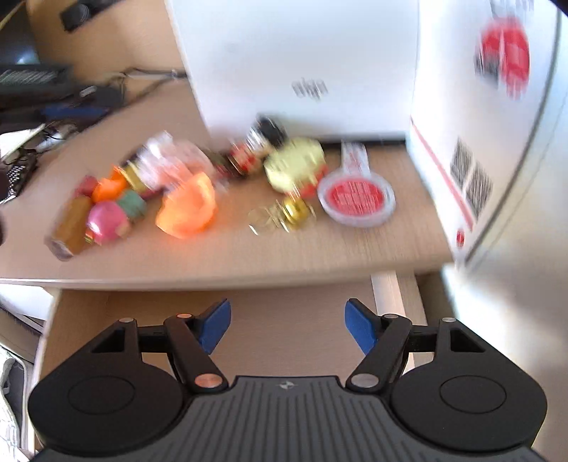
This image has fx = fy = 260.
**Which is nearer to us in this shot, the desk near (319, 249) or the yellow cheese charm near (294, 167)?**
The desk sits closer.

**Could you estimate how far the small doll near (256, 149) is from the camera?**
Roughly 25.1 cm from the viewpoint.

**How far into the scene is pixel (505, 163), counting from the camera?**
The camera is 11.7 cm from pixel (505, 163).

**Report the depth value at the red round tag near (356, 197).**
About 22.0 cm.

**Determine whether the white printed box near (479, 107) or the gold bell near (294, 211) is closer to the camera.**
The white printed box is closest.

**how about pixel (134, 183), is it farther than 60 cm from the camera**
No.

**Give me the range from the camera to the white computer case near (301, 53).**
Looks like 20.9 cm.

